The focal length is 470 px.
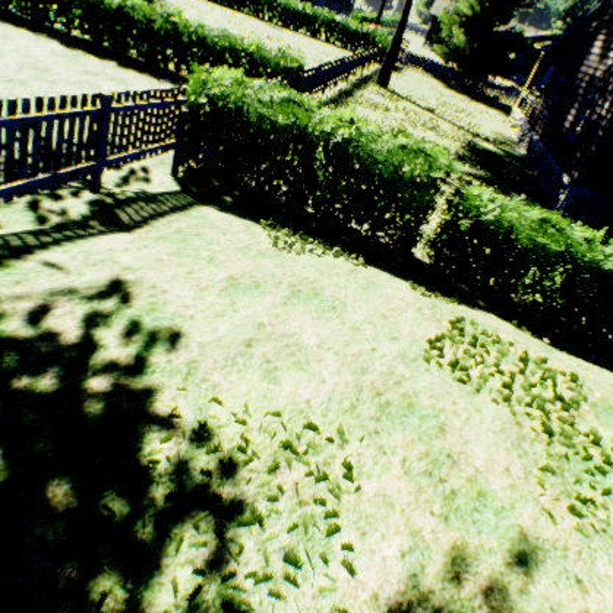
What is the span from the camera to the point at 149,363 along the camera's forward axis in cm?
388

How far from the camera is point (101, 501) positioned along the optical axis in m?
2.87

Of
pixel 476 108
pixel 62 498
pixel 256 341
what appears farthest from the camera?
pixel 476 108

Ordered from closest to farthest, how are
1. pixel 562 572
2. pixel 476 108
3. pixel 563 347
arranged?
pixel 562 572 < pixel 563 347 < pixel 476 108

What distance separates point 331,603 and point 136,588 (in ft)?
3.19

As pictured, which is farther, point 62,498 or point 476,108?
point 476,108

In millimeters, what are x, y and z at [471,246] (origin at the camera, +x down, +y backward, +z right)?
(-1081, -8103, 2916)

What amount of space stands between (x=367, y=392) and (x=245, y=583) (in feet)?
6.18

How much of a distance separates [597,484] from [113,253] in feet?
16.8

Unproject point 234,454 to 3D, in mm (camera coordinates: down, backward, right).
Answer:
(975, -3319, -479)

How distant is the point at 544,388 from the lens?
193 inches

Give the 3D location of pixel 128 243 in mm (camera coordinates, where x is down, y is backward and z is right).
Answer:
(-792, -5723, -2177)

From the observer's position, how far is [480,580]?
2913 mm

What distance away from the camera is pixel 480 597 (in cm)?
282

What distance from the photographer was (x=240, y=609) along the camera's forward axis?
2.51 meters

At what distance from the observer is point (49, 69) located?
12.3 metres

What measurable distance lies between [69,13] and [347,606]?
19687 millimetres

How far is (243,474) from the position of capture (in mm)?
3201

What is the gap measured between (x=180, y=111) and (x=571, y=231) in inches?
292

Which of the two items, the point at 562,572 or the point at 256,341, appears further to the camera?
the point at 256,341

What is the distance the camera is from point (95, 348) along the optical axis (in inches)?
154

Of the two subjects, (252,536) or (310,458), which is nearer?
(252,536)

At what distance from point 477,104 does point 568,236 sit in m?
27.4
